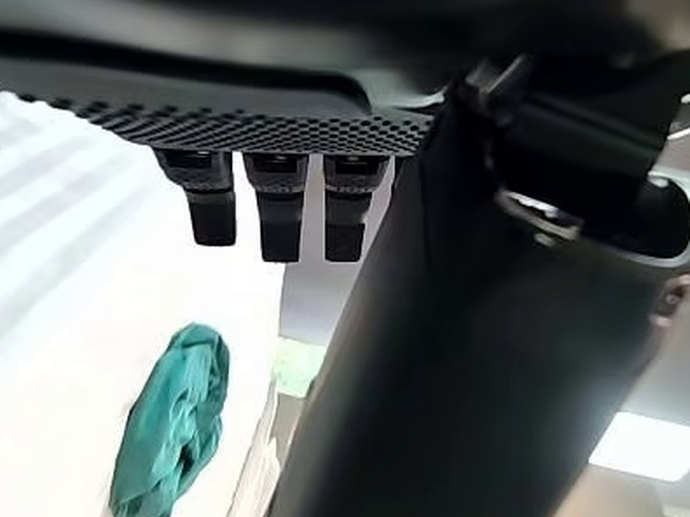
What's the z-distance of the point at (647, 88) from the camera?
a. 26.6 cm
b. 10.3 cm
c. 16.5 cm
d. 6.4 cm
d
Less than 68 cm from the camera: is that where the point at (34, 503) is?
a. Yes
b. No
a
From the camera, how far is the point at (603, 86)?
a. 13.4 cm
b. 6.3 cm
b
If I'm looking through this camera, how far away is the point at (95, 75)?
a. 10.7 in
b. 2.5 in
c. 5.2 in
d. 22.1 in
b
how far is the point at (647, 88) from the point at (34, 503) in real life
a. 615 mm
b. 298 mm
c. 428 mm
c
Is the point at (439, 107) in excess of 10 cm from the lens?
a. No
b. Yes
a
